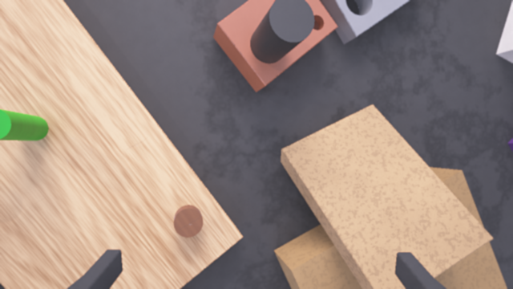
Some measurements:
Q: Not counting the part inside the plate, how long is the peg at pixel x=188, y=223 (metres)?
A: around 0.011 metres
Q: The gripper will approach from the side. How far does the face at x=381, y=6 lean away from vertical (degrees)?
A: around 90 deg
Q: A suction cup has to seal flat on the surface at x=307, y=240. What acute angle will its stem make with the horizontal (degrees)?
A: around 0 deg
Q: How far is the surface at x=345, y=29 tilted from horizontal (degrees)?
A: around 90 deg
